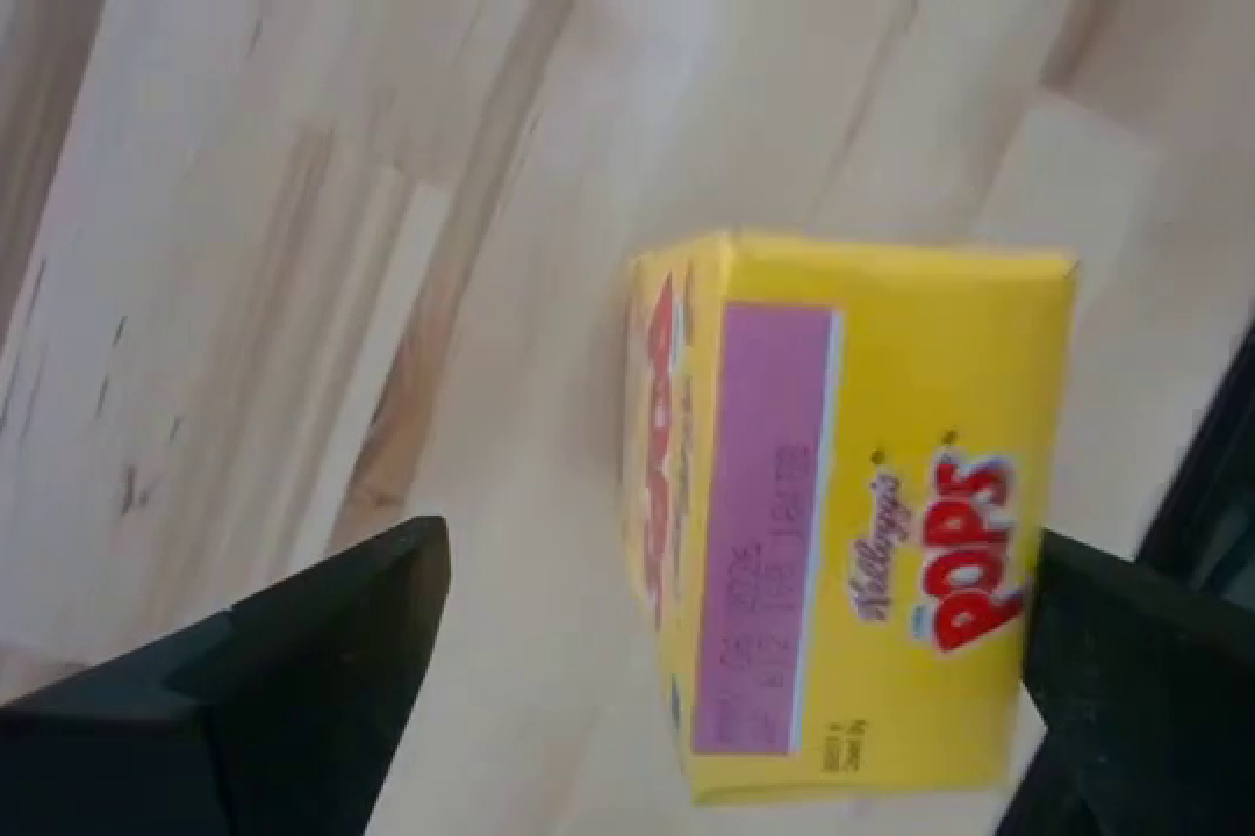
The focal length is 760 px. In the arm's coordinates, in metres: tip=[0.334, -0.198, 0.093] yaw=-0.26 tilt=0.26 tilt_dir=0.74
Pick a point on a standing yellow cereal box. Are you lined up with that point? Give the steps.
Standing yellow cereal box: pixel (854, 523)
Going straight down, the gripper lands at: (728, 556)
Error right in the image ≈ 0.008 m
Error up in the image ≈ 0.012 m
Image right, in the arm's axes = (cos(yaw), sin(yaw)) = (cos(-0.26), sin(-0.26)) = (0.966, -0.257)
Image up, in the arm's axes = (-sin(yaw), cos(yaw)) = (0.257, 0.966)
Move = error right * image right + error up * image up = 0.008 * (0.966, -0.257) + 0.012 * (0.257, 0.966) = (0.011, 0.010) m
New position = tip + move = (0.334, -0.198) + (0.011, 0.010) = (0.345, -0.188) m
Distance to move = sqrt(0.011^2 + 0.010^2) = 0.015 m
Lined up (within 0.02 m)? 0.015 < 0.02, so yes
